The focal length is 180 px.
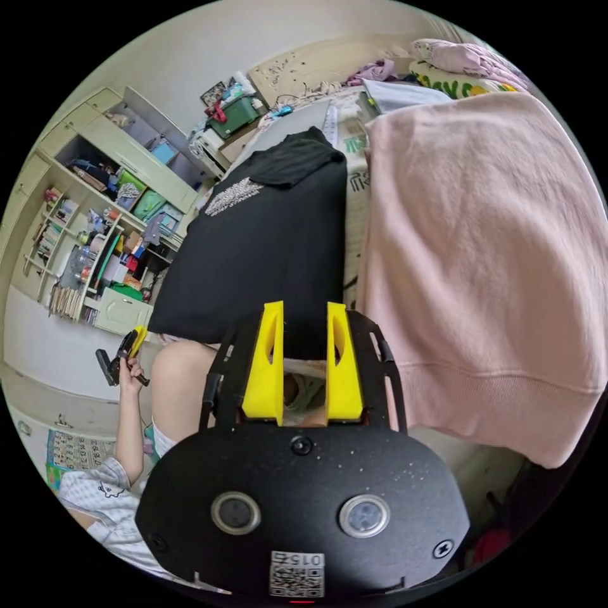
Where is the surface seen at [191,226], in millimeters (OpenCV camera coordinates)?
(-446, -321, 571)

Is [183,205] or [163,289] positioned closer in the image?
[163,289]

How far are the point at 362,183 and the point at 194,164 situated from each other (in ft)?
9.72

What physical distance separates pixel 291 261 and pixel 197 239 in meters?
0.41

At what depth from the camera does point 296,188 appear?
337 millimetres

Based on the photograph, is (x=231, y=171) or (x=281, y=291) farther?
(x=231, y=171)

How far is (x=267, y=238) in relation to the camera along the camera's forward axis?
12.40 inches

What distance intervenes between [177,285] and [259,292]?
0.33 metres

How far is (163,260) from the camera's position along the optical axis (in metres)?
1.63

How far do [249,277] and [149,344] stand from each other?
2.15 metres

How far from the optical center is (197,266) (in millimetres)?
407

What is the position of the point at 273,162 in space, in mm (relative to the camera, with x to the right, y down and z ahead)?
(-98, -451, 438)

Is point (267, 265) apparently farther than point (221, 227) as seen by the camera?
No

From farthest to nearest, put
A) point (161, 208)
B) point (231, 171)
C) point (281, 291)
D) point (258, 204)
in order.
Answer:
point (161, 208) → point (231, 171) → point (258, 204) → point (281, 291)

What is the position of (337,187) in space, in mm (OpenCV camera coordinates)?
(62, -232, 292)

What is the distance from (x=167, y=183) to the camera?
150.5 cm

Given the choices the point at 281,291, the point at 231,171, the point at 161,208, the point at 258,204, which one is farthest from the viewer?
the point at 161,208

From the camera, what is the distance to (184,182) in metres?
1.71

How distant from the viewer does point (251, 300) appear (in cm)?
28.0

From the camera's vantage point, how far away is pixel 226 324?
291 mm

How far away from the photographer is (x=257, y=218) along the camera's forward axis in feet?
1.16

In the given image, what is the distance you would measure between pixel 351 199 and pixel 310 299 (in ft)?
0.67

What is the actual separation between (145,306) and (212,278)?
194.8 centimetres
